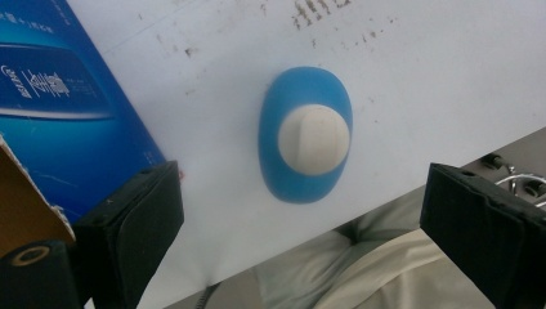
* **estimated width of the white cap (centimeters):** 3
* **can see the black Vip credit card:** no
